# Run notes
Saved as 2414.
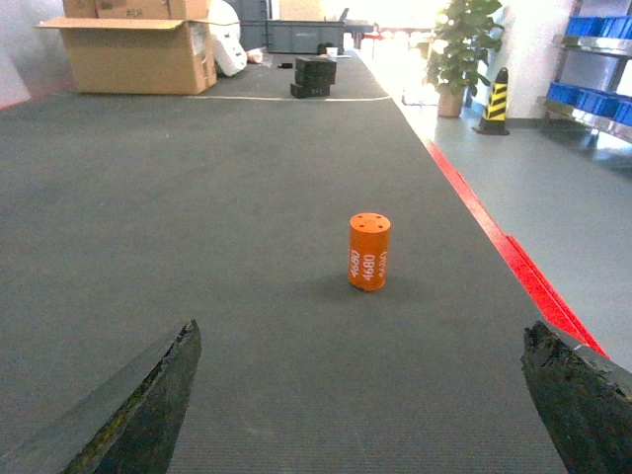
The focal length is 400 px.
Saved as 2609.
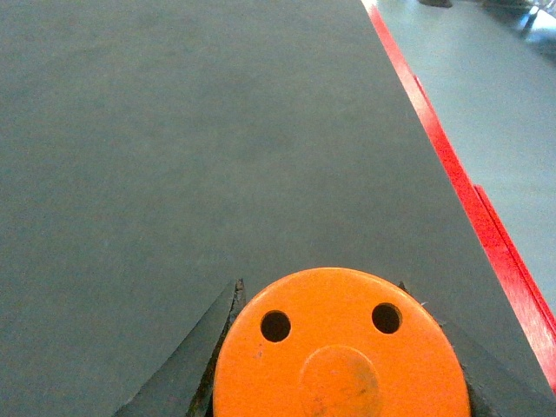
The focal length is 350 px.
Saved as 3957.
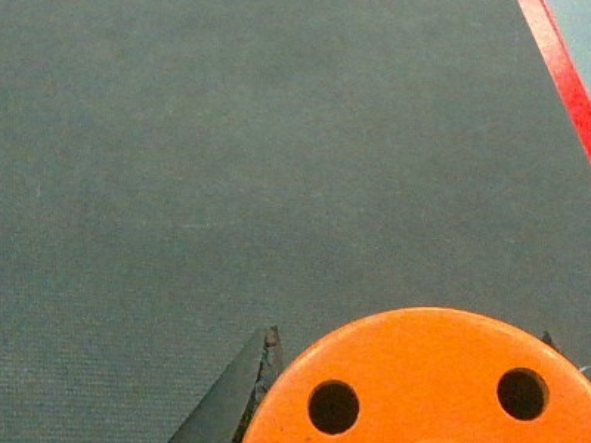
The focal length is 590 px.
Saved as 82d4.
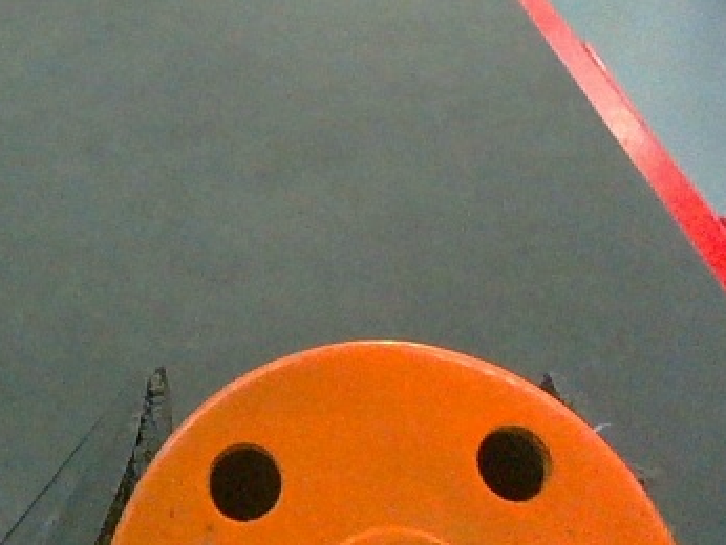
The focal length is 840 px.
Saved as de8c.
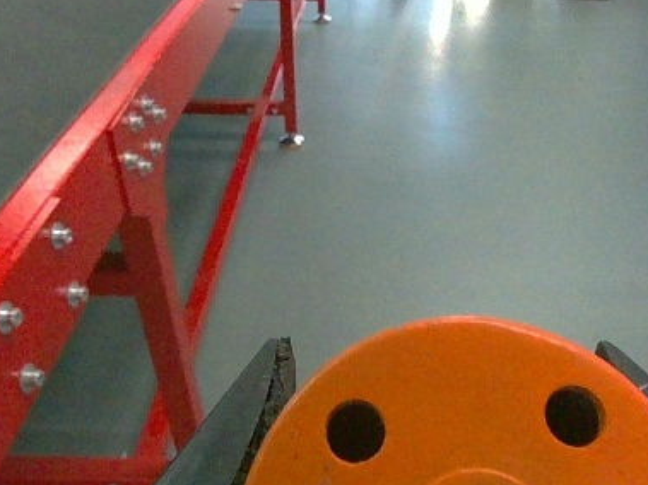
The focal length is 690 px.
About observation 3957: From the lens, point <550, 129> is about forty-four centimetres away.
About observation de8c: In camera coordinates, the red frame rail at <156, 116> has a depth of seventy-seven centimetres.
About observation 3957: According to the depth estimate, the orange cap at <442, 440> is six centimetres from the camera.
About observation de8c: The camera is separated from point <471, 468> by six centimetres.
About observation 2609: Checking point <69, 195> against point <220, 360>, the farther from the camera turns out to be point <69, 195>.
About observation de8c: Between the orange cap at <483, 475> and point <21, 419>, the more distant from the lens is point <21, 419>.
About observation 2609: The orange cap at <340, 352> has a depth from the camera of six centimetres.
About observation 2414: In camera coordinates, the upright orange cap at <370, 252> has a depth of forty-four centimetres.
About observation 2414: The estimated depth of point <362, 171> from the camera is eighty-three centimetres.
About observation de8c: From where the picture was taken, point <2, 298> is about forty-five centimetres away.
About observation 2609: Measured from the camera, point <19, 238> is thirty centimetres away.
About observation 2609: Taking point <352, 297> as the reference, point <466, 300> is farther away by twenty-four centimetres.
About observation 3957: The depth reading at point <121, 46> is forty-five centimetres.
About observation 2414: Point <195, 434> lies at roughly thirty-one centimetres from the camera.
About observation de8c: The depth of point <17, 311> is forty-five centimetres.
